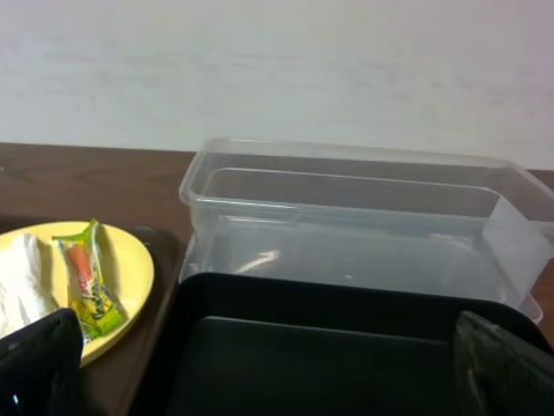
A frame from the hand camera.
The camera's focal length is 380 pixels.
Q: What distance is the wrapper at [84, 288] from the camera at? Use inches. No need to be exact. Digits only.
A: 12
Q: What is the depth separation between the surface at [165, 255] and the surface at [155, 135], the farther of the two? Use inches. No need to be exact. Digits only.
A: 9
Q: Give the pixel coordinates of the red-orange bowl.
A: No red-orange bowl visible.
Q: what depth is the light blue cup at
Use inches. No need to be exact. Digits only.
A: No light blue cup in view.
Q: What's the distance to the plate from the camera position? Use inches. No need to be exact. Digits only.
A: 14
